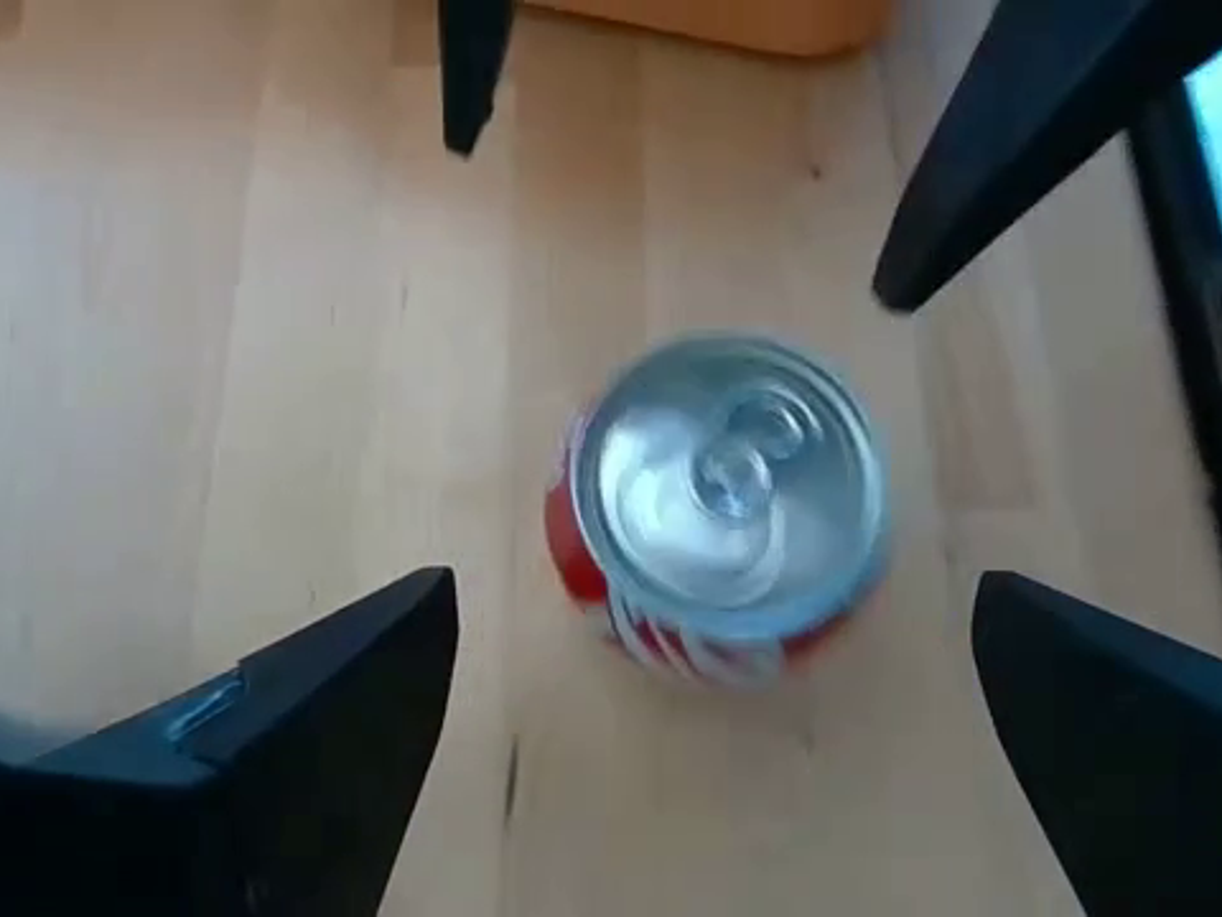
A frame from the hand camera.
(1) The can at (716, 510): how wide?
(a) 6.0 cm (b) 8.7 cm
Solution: a
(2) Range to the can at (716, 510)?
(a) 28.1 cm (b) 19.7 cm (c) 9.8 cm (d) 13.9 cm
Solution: d
